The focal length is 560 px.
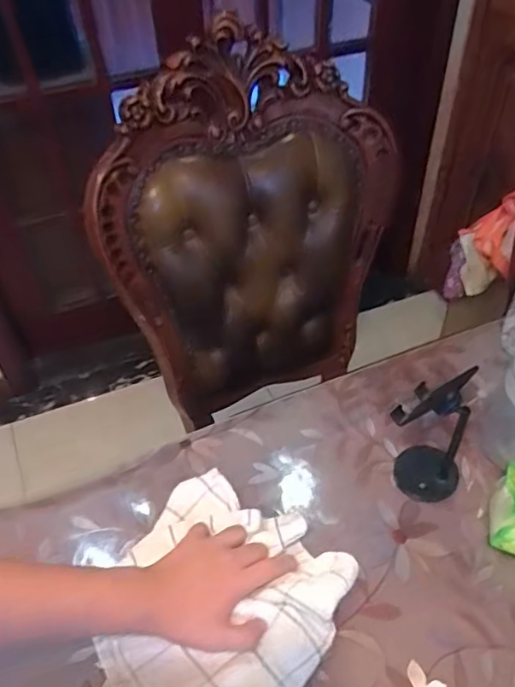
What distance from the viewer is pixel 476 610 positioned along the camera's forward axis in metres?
0.56

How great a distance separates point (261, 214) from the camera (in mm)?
980

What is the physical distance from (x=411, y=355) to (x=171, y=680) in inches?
21.76

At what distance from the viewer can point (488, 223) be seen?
1484 millimetres

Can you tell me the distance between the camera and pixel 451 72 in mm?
1754

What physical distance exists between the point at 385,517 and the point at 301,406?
0.666 ft

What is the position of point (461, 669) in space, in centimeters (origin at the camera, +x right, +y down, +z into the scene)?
(20.3, 32.3, 51.1)

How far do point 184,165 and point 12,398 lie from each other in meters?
1.30

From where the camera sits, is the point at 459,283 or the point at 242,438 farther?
the point at 459,283

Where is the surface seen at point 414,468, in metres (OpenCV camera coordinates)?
(0.196, 0.156, 0.679)

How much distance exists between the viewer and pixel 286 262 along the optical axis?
3.362 ft

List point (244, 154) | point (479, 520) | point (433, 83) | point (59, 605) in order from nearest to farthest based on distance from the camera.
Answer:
point (59, 605) → point (479, 520) → point (244, 154) → point (433, 83)

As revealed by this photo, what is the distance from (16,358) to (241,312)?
1.22m

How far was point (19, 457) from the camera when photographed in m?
1.80

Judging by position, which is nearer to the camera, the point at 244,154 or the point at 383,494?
the point at 383,494

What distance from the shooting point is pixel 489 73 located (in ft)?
5.49

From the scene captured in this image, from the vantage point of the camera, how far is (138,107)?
83.7 cm

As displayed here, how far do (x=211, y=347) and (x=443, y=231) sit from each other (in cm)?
133.0

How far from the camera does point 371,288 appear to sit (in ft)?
7.45

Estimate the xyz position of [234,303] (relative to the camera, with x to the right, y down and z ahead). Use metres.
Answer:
(-0.040, -0.066, 1.030)

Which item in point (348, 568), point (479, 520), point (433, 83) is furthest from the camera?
point (433, 83)

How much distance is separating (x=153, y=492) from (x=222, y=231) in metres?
0.46
